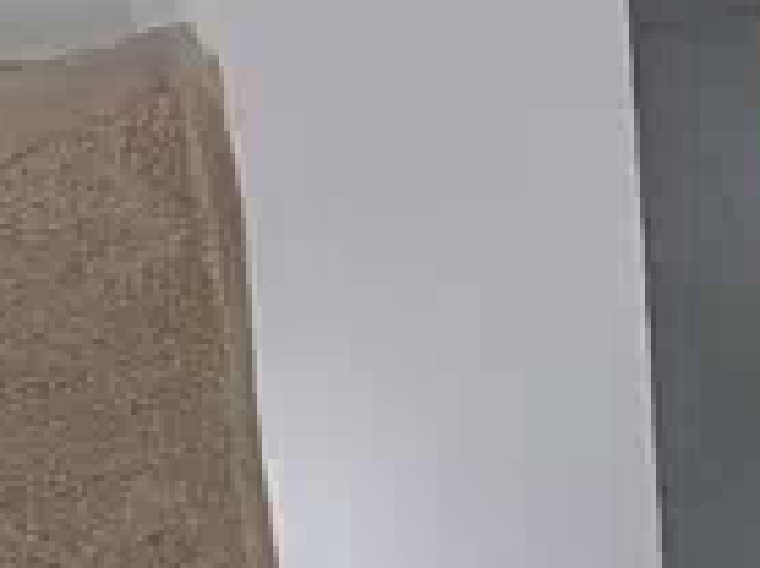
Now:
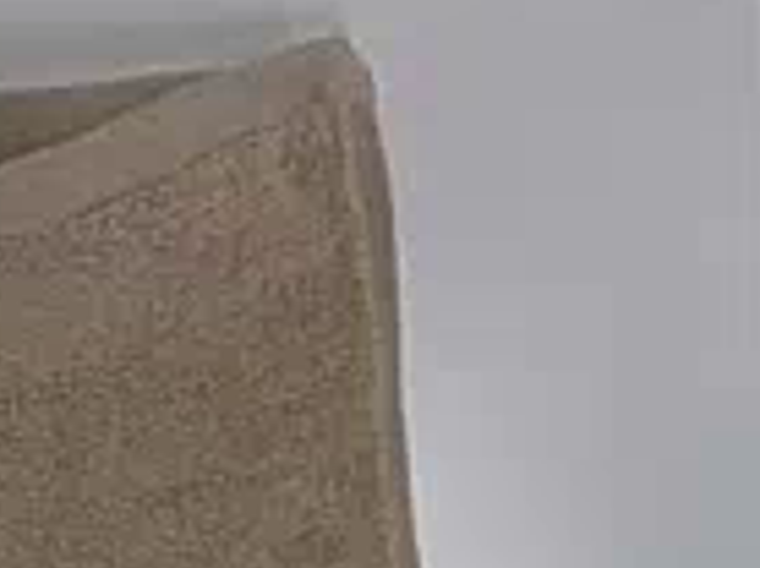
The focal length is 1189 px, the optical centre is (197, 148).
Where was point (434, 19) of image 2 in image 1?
[282, 11]
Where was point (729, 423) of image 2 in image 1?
[591, 417]
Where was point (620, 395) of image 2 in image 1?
[480, 392]
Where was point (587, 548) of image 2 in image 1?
[448, 547]
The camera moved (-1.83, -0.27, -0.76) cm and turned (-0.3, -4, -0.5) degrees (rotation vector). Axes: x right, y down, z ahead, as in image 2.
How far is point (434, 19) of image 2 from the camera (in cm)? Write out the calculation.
Same point in image 1: (282, 11)
Lens distortion: small
Without the rotation = (282, 11) rotated by (0.3, 4, 0.5) degrees = (367, 5)
Disparity in x = 367 - 434 = -67 px
Pixels from centre = 367 - 197 = 170 px
Depth = (focal length · move right - pixels from centre · move ahead) / disparity = (1189 · (-1.83) - 170 · (-0.76)) / (-67) = (-2175.87 - (-129.2)) / (-67) = -2046.67 / (-67) = 30.5 cm
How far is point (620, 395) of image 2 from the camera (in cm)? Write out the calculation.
Same point in image 1: (480, 392)
Lens distortion: small
Without the rotation = (480, 392) rotated by (0.3, 4, 0.5) degrees = (567, 393)
Disparity in x = 567 - 620 = -53 px
Pixels from centre = 567 - 197 = 370 px
Depth = (focal length · move right - pixels from centre · move ahead) / disparity = (1189 · (-1.83) - 370 · (-0.76)) / (-53) = (-2175.87 - (-281.2)) / (-53) = -1894.67 / (-53) = 35.7 cm
